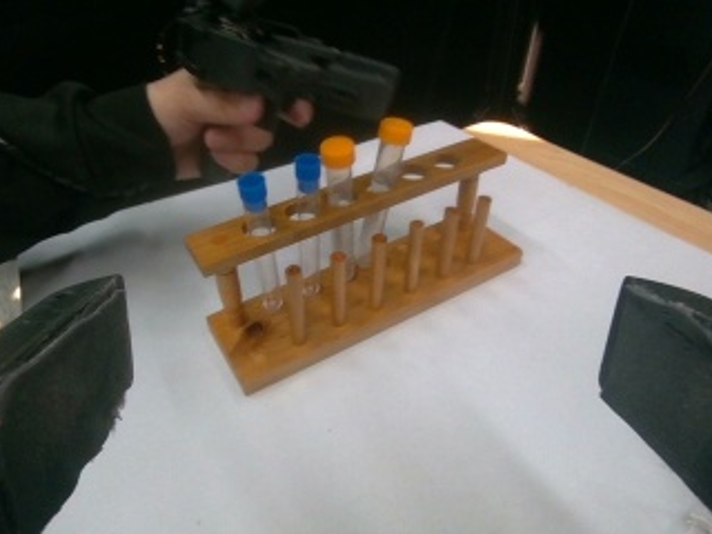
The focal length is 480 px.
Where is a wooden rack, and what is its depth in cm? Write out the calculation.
Position in the image: (452, 254)
Edge pixels: (208, 318), (488, 213)
Apparent span = √((488 − 208)² + (318 − 213)²) = 299 px
Physical span ≈ 21.0 cm
Distance = focal length × physical span / apparent span = 480 × 21.0 / 299 = 33.7 cm
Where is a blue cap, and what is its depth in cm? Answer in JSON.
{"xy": [308, 161], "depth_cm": 28.5}
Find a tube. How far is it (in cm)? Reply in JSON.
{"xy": [252, 183], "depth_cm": 26.8}
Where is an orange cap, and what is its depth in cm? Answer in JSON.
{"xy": [337, 150], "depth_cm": 28.8}
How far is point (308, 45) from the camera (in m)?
0.317
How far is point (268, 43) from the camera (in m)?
0.307
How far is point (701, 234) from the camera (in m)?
0.434
